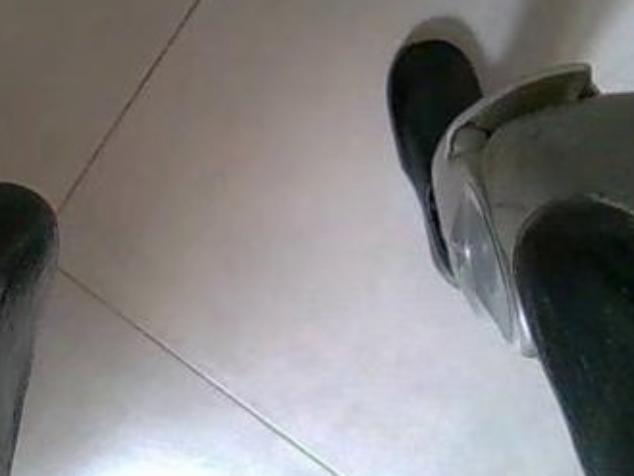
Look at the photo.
From where this photo was taken, how far away is the point at (338, 413) in m? Just the number.
0.674
Work out how much farther the point at (484, 457) lies from the camera than the point at (216, 70) does. Give it in m. Just the number.
0.091
How far is the point at (108, 299) from me, looking through this camera in m? Just the number.
0.649
